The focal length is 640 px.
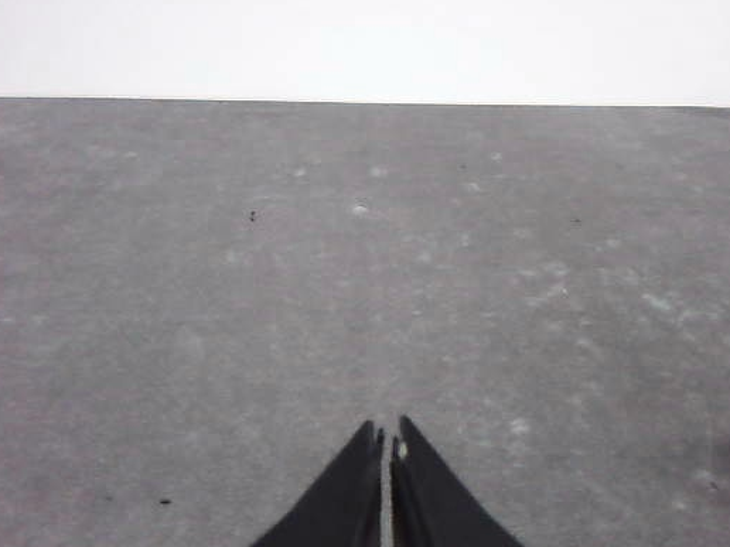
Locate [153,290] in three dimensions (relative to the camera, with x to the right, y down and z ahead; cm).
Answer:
(-12.4, 1.0, 38.3)

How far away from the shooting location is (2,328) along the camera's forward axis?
0.35 m

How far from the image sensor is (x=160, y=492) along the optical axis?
0.844 feet

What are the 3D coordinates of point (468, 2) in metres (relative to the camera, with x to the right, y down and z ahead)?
(0.105, -0.274, 0.655)

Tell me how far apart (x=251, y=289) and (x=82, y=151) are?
27.7 cm

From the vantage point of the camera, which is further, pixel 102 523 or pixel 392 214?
pixel 392 214

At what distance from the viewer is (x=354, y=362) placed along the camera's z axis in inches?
12.93

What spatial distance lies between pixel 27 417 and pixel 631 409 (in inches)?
10.90

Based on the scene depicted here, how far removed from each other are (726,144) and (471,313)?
0.41 m

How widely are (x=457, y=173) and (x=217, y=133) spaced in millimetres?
237

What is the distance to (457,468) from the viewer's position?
0.27 meters

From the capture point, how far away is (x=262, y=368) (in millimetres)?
323

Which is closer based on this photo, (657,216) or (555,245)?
(555,245)

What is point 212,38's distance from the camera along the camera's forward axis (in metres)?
0.67

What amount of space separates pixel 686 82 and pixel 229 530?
27.16 inches

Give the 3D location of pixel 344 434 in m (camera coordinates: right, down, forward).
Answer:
(-0.009, 0.072, 0.285)

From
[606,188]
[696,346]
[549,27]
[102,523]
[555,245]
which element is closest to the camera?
[102,523]

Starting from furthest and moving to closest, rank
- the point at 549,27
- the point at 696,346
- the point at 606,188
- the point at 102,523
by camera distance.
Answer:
the point at 549,27
the point at 606,188
the point at 696,346
the point at 102,523

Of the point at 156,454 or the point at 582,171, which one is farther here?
the point at 582,171

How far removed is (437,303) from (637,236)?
0.17 m

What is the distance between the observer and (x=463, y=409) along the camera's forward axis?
0.983ft

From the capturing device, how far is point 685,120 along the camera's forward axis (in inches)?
26.91

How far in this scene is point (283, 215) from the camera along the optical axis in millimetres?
472
